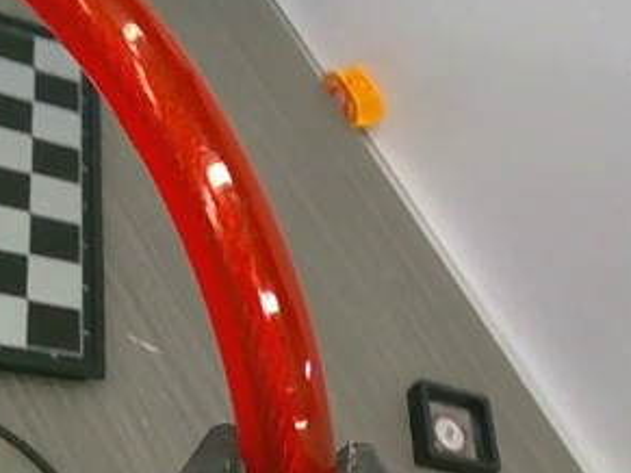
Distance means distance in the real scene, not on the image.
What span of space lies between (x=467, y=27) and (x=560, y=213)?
0.610ft

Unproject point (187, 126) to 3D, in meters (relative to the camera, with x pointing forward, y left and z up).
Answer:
(0.122, 0.016, 0.014)

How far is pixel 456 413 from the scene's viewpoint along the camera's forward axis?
74.3cm

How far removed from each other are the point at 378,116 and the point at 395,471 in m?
0.38

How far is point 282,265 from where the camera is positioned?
123mm

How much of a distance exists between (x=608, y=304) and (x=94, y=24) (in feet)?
2.37

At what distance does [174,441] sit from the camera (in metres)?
0.61

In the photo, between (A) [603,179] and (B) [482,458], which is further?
(A) [603,179]

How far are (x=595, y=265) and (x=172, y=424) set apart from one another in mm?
386

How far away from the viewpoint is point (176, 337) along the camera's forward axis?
663 millimetres

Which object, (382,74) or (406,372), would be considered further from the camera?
(382,74)

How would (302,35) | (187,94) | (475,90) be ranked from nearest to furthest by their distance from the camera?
(187,94), (475,90), (302,35)

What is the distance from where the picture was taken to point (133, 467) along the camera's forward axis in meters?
0.58

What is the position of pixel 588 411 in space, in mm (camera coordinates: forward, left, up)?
(812, -240, -154)

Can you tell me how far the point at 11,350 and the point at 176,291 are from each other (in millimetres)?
149

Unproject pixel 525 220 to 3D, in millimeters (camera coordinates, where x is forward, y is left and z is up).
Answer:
(834, -186, 13)

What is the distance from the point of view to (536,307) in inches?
32.97

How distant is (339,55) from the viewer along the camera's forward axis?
963 mm

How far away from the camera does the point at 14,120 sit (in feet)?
2.24

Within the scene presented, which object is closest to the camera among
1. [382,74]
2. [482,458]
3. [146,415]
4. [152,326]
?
[146,415]

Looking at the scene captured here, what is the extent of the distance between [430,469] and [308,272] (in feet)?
0.62

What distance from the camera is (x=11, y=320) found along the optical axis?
1.910 feet

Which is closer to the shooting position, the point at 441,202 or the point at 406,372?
the point at 406,372
